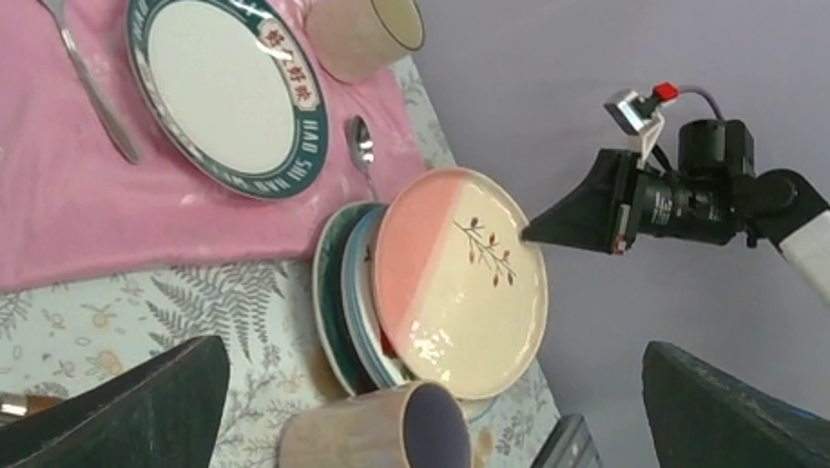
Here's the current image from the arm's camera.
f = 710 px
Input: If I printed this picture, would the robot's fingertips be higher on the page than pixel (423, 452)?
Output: Yes.
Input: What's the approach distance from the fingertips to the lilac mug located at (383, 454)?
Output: That'd be 11.8 centimetres.
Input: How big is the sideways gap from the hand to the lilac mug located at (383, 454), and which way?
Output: Approximately 3.5 centimetres to the left.
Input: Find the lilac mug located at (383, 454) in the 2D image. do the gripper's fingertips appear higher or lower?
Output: In the 2D image, the gripper's fingertips appear higher than the lilac mug located at (383, 454).
